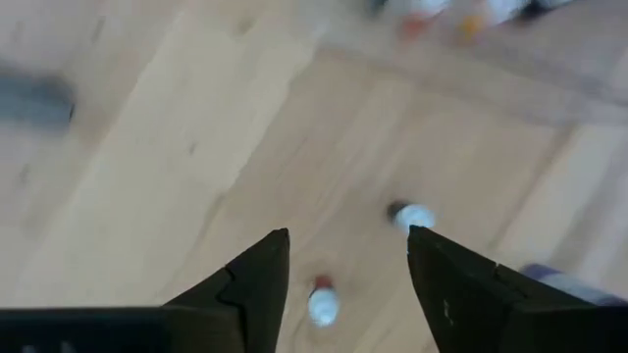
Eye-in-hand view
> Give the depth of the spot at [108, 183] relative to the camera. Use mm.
about 219 mm
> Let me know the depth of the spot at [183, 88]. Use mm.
about 221 mm
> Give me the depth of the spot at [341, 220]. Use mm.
about 232 mm
